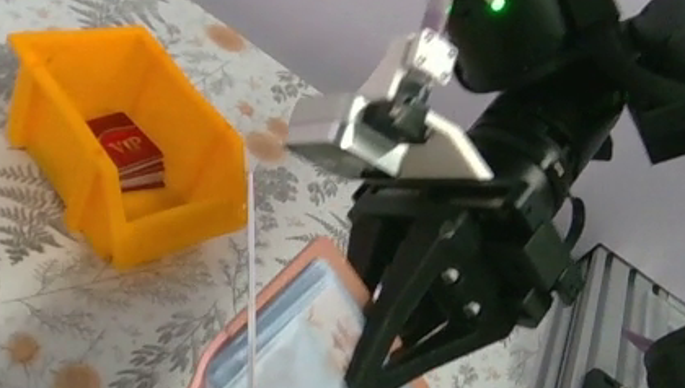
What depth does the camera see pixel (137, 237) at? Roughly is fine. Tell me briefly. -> The camera is 45 cm from pixel (137, 237).
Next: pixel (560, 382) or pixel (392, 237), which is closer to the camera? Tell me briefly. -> That's pixel (392, 237).
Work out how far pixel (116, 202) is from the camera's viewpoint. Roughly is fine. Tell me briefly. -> 44 cm or so.
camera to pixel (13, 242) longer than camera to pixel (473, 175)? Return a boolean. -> True
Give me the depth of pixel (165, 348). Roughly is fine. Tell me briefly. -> Roughly 45 cm from the viewpoint.
